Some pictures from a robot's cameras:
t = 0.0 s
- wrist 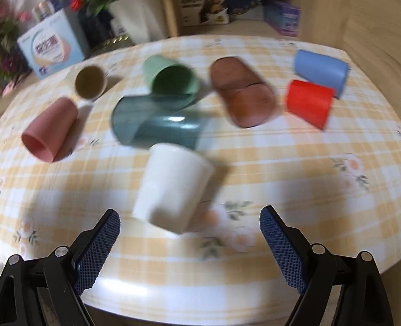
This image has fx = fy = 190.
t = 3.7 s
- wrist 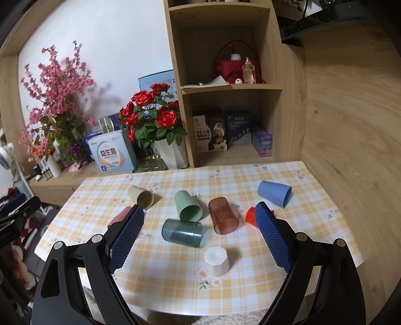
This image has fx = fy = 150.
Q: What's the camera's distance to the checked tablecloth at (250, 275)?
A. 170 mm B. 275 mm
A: B. 275 mm
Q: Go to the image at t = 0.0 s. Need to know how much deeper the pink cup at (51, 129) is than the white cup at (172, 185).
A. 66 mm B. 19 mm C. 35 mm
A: A. 66 mm
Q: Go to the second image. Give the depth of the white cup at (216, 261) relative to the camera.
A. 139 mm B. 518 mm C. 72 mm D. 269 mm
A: D. 269 mm
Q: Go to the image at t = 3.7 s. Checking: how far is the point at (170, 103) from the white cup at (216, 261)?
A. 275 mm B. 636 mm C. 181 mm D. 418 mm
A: B. 636 mm
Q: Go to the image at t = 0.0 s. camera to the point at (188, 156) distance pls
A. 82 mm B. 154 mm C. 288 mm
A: B. 154 mm
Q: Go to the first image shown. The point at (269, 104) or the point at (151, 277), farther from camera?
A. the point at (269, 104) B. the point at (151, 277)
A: A. the point at (269, 104)
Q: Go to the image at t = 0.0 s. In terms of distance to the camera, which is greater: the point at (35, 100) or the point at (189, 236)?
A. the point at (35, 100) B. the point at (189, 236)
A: A. the point at (35, 100)
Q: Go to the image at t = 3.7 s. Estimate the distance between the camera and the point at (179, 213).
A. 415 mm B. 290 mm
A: A. 415 mm
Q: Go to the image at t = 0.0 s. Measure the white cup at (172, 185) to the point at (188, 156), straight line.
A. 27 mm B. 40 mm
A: A. 27 mm
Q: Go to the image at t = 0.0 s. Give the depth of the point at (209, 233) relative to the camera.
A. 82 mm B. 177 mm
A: B. 177 mm
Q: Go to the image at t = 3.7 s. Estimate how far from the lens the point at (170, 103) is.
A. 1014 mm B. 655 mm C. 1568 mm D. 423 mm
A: B. 655 mm
